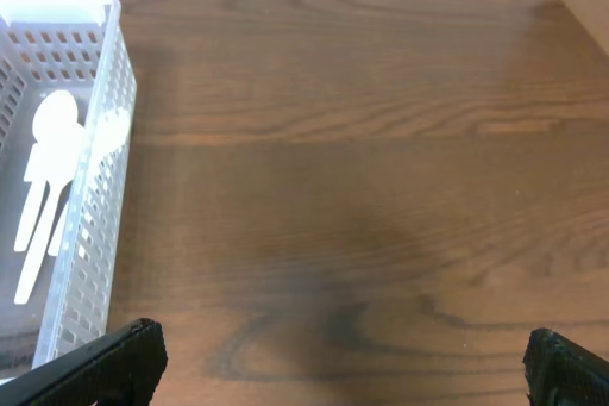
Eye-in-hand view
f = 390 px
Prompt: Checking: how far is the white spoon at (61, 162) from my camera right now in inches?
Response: 13.8 inches.

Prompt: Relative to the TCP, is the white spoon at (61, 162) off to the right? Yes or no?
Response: No.

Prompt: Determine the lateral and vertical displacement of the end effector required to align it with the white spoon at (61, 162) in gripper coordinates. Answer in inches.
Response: Left 10.2 inches and down 1.3 inches.

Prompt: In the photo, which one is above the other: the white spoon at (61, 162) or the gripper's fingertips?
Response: The white spoon at (61, 162).

